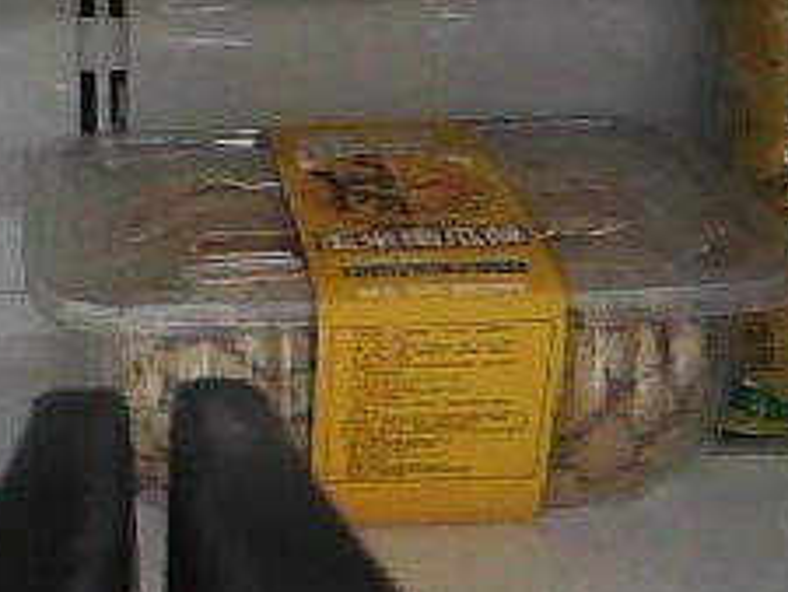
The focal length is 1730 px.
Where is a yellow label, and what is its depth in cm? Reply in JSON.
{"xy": [439, 285], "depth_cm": 50.8}
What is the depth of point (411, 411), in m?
0.521
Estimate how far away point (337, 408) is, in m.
0.519
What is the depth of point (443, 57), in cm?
65.2
